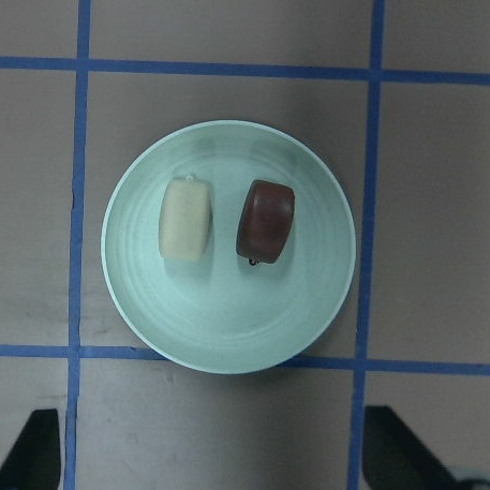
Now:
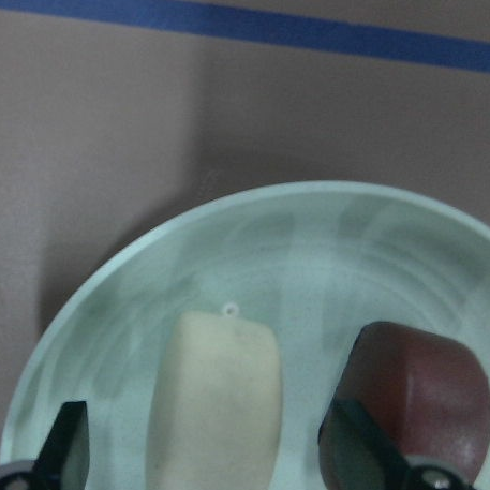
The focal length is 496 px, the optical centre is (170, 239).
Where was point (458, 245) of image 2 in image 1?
[281, 146]
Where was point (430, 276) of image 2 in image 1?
[277, 164]
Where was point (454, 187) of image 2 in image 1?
[287, 127]
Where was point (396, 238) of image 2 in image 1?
[258, 147]
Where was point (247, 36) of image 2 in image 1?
[192, 73]
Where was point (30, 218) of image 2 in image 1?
[109, 150]
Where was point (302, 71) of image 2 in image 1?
[216, 84]
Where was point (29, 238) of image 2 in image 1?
[109, 159]
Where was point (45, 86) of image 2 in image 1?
[114, 98]
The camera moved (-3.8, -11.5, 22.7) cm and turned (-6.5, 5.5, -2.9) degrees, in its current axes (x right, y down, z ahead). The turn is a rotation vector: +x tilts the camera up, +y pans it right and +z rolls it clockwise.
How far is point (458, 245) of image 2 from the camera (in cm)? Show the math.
In image 1: (281, 146)
Lens distortion: small
Corrected for the turn = (281, 146) rotated by (6.5, -5.5, 2.9) degrees = (240, 93)
Disparity in x = 240 − 458 = -218 px
Pixels from centre = 240 − 170 = 70 px
Depth = (focal length × move right − pixels from centre × move ahead) / disparity = (496 × (-3.8) − 70 × 22.7) / (-218) = (-1884.8 − 1589) / (-218) = -3473.8 / (-218) = 15.9 cm
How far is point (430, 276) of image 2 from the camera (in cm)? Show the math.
In image 1: (277, 164)
Lens distortion: small
Corrected for the turn = (277, 164) rotated by (6.5, -5.5, 2.9) degrees = (235, 111)
Disparity in x = 235 − 430 = -195 px
Pixels from centre = 235 − 170 = 65 px
Depth = (focal length × move right − pixels from centre × move ahead) / disparity = (496 × (-3.8) − 65 × 22.7) / (-195) = (-1884.8 − 1475.5) / (-195) = -3360.3 / (-195) = 17.2 cm
